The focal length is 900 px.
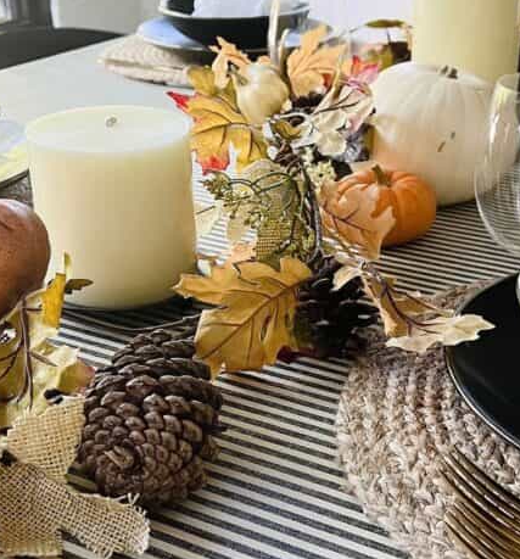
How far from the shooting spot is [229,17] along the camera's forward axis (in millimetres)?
1094

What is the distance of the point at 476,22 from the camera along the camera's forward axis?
2.84 ft

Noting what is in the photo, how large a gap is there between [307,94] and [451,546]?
0.32 meters

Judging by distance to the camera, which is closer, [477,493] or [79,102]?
[477,493]

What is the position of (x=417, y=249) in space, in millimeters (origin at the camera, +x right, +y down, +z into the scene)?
(119, -23, 680)

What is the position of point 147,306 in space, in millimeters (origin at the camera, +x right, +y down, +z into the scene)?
(-72, 17, 589)

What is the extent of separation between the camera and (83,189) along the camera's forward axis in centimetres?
55

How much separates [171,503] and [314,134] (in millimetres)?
211

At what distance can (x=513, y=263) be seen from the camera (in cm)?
65

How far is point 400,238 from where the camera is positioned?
2.24 ft

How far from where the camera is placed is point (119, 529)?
39 centimetres

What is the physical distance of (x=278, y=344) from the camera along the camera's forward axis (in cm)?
49

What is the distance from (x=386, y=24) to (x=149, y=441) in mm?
719

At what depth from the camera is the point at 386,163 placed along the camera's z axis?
0.74m

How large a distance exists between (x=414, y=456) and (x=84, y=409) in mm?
154

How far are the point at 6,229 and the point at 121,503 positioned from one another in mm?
160

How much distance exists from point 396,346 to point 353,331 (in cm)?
6

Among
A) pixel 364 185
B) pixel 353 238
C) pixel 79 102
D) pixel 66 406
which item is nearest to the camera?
pixel 66 406

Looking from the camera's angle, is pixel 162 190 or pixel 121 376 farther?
pixel 162 190

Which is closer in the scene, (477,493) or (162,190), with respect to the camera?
(477,493)

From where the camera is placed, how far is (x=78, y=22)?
113 inches

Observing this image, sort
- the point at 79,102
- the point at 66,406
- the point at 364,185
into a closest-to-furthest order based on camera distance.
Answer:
the point at 66,406 → the point at 364,185 → the point at 79,102

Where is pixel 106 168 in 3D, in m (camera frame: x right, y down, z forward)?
(-0.09, -0.07, 0.55)
